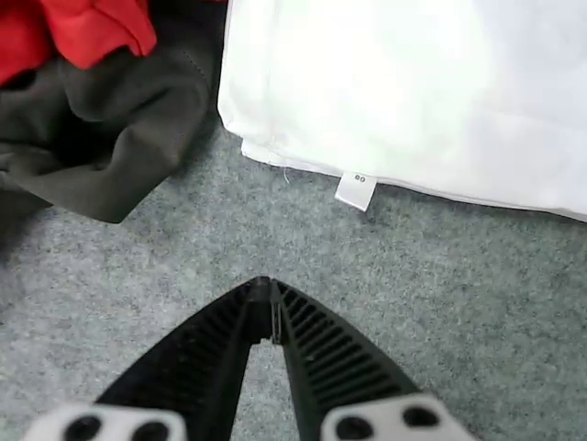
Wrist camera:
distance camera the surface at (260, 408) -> Approximately 8.3 in
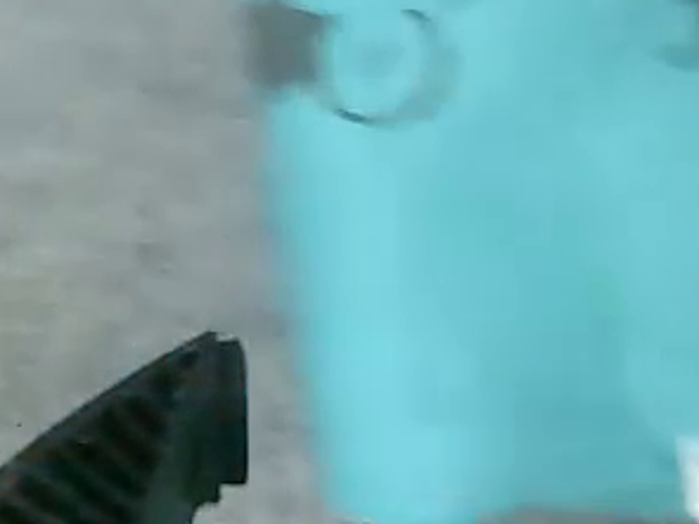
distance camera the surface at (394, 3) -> Approximately 8.5 in
